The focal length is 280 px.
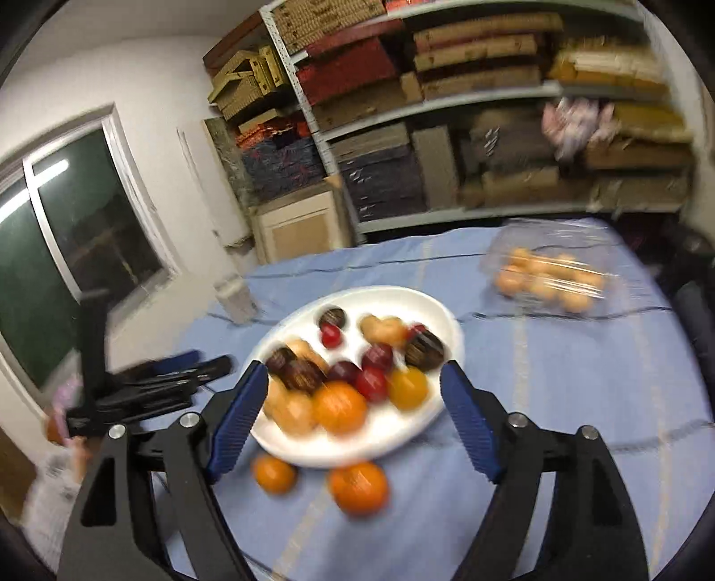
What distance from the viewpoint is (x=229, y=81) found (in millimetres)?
1112

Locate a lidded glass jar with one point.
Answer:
[234,295]

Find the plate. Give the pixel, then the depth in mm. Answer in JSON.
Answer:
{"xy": [401, 437], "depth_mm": 189}

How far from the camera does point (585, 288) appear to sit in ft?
0.771

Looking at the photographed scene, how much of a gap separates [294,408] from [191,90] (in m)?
1.919

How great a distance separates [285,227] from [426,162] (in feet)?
2.737

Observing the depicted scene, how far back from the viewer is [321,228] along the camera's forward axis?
4.532 feet

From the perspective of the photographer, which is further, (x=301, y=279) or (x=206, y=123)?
(x=206, y=123)

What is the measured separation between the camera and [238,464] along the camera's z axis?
247 mm

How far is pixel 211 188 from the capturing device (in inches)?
54.49

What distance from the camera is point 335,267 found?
0.581 meters

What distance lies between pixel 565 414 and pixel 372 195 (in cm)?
130.3

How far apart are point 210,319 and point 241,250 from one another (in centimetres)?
113.2

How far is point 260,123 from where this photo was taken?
1370 millimetres

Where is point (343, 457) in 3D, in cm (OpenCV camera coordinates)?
(-0.8, 12.9, 19.0)

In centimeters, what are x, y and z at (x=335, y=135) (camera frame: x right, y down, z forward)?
(-8.5, -77.2, 117.4)

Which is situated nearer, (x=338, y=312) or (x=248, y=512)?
(x=248, y=512)

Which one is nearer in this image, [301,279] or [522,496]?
[522,496]

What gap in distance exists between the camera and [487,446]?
0.224 feet
